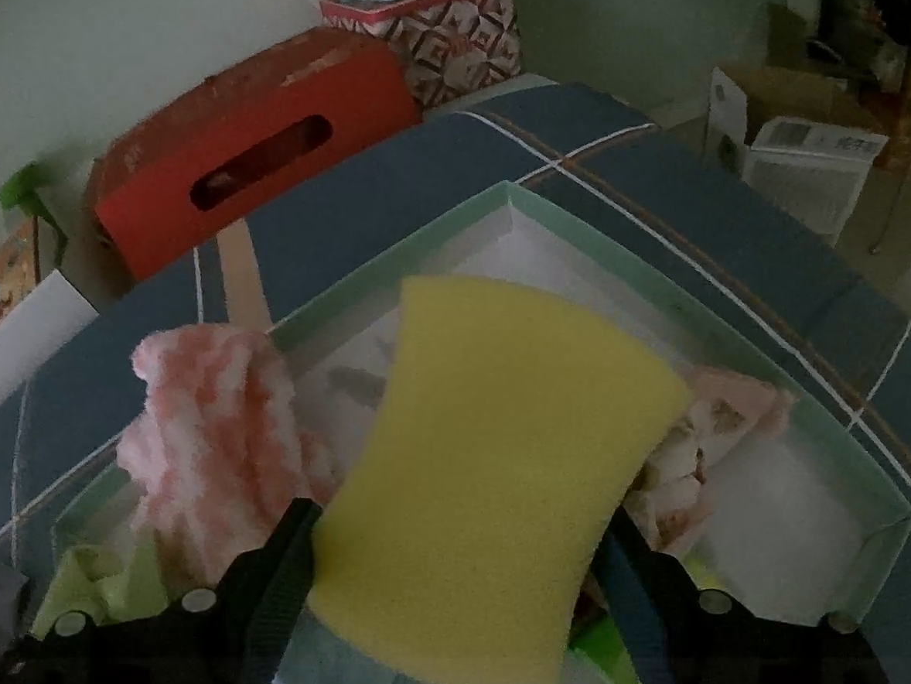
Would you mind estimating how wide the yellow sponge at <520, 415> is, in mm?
roughly 60mm
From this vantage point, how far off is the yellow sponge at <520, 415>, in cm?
Approximately 11cm.
